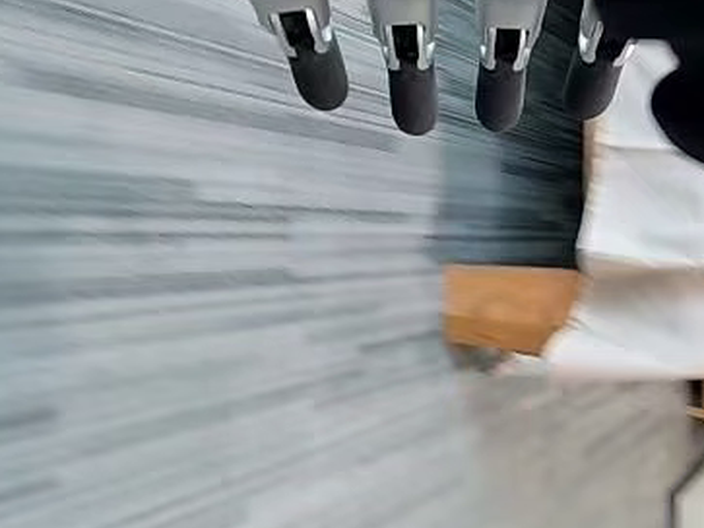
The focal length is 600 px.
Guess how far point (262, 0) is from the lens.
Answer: ~129mm.
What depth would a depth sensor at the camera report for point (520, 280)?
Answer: ~858mm.
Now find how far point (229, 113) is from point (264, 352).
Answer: ~269mm.
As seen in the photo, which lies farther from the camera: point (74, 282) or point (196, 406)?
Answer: Point (196, 406).
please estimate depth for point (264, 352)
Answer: ~725mm.
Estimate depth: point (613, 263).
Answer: ~723mm.
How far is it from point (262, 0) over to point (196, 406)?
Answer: ~595mm.
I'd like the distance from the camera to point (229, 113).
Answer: ~671mm.
